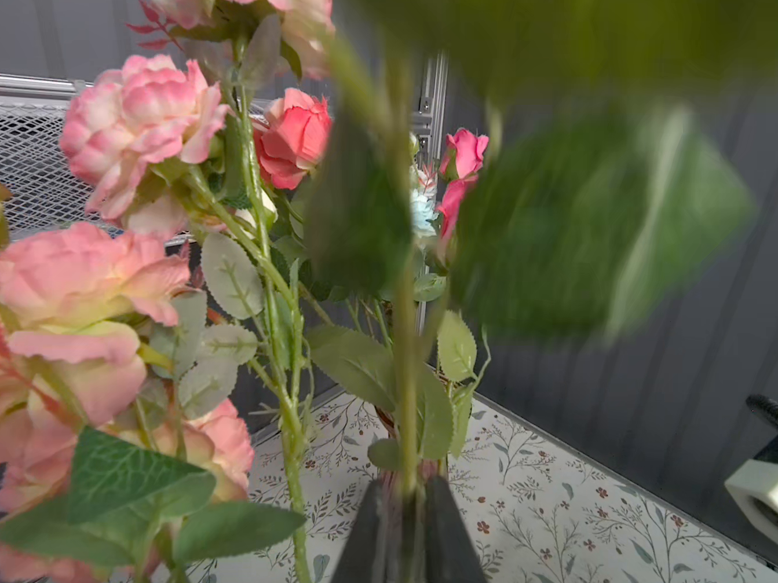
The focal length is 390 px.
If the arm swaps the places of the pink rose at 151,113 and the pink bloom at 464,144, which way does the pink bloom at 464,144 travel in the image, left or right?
Left

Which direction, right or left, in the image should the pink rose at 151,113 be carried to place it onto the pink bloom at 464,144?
Right

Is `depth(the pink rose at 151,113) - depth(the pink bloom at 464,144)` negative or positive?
Negative

